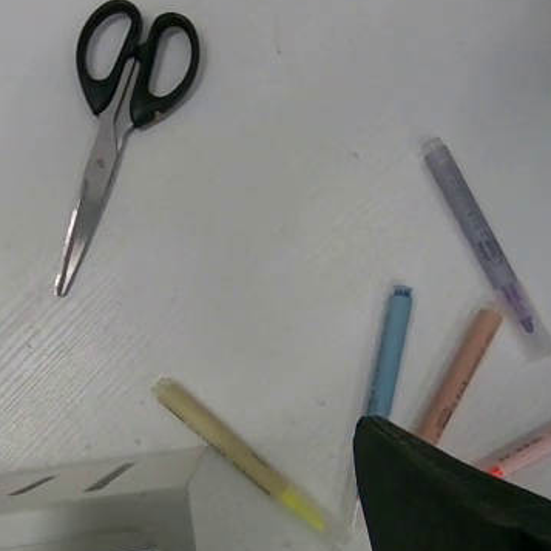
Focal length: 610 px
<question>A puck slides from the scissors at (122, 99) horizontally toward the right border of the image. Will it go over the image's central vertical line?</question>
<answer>yes</answer>
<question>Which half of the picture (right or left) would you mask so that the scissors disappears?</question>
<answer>left</answer>
